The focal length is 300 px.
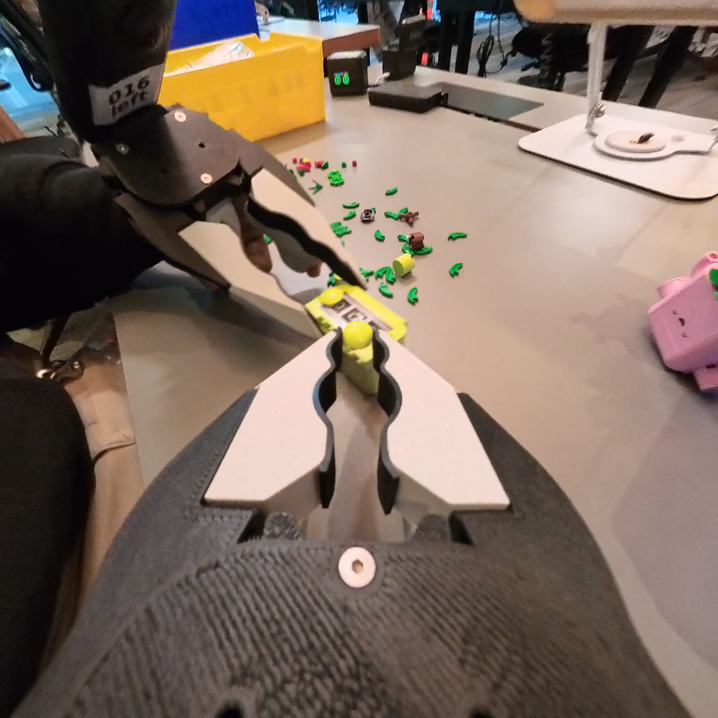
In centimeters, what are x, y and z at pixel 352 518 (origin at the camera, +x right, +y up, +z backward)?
(-0.3, -8.3, -15.7)

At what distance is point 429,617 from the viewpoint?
0.04 meters

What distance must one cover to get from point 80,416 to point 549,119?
0.68 metres

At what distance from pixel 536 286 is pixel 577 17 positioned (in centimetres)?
28.0

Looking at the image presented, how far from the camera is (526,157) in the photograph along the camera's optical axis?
0.39 metres

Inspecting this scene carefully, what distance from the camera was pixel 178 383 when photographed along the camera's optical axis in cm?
22.0

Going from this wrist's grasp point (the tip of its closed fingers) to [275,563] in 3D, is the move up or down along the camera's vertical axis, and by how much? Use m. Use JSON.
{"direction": "down", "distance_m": 0.049}

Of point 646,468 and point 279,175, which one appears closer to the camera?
point 646,468

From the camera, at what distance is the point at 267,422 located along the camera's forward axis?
0.271 feet

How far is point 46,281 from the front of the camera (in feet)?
0.86

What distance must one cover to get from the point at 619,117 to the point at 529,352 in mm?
462

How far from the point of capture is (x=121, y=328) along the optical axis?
26.1 centimetres

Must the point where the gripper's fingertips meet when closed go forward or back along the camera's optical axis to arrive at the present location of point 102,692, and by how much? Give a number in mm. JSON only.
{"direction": "back", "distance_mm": 115}

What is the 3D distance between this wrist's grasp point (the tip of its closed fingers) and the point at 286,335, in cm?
10.4

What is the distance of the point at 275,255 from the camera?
0.31 m

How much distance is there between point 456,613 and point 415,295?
0.751 feet

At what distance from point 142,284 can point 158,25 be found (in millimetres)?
223

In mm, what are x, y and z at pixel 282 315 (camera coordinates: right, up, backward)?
(-47, 26, -185)

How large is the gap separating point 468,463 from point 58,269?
0.35 meters

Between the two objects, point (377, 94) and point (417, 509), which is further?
point (377, 94)

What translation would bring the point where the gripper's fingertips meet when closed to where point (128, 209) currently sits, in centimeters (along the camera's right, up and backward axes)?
(-12.4, 6.6, -1.0)

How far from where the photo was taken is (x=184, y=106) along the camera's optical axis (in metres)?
0.43

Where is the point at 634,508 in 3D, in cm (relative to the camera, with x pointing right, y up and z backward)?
(13.6, -7.4, -14.9)

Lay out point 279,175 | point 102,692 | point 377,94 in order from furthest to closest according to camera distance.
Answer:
1. point 377,94
2. point 279,175
3. point 102,692

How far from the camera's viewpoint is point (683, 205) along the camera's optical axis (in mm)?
296

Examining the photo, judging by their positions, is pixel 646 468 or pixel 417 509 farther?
pixel 646 468

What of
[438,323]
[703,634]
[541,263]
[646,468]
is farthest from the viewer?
[541,263]
